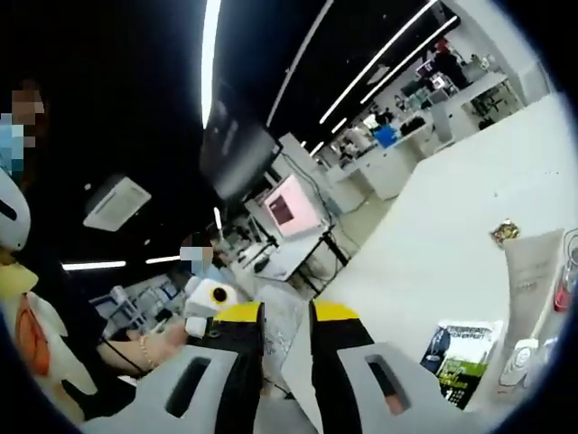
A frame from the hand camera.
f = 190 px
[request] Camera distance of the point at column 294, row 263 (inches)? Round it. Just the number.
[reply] 25
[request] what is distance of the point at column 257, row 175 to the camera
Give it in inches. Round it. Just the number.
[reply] 27
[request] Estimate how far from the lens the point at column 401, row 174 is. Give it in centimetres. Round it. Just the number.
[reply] 223
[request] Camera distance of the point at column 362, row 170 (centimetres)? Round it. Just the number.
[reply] 280
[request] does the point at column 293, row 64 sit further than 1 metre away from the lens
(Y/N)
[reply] Y.
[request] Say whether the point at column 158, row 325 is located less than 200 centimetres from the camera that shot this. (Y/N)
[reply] N.
